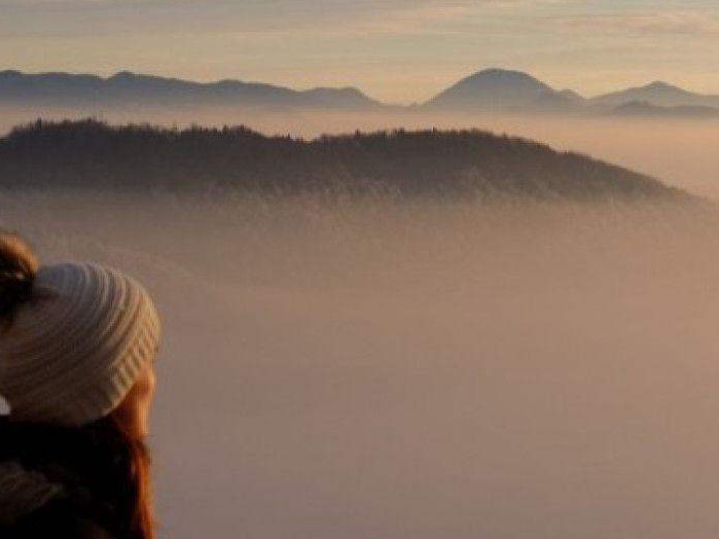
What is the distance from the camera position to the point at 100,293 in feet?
14.7

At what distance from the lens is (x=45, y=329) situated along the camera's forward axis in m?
4.41

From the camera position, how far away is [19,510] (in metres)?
4.19

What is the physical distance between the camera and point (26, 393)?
4459 mm

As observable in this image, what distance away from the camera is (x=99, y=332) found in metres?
4.40
